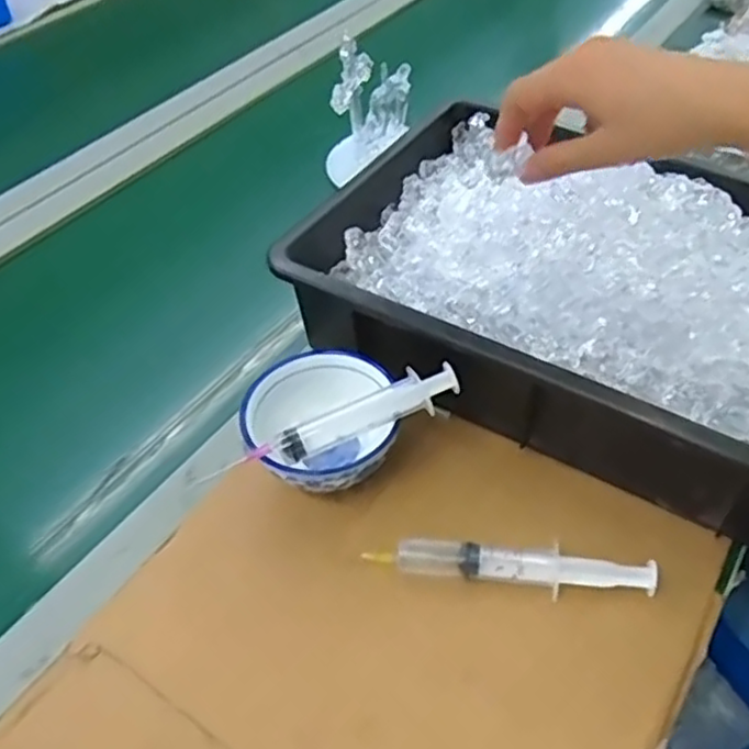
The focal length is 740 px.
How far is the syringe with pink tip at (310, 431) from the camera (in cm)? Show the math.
Opposite edges: (192, 482), (460, 386)
Physical span ≈ 17.1 cm
Span in the image = √((460 - 192)² + (482 - 386)²) = 285 px
Distance from the camera = focal length × physical span / span in the image = 740 × 17.1 / 285 = 44.4 cm
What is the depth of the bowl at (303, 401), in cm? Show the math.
Opposite edges: (238, 422), (400, 422)
Physical span ≈ 10.5 cm
Span in the image = 400 - 238 = 162 px
Distance from the camera = focal length × physical span / span in the image = 740 × 10.5 / 162 = 48.0 cm
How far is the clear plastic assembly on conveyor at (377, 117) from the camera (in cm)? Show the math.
Opposite edges: (348, 35), (337, 188)
Physical span ≈ 15.3 cm
Span in the image = √((348 - 337)² + (188 - 35)²) = 153 px
Distance from the camera = focal length × physical span / span in the image = 740 × 15.3 / 153 = 74.0 cm
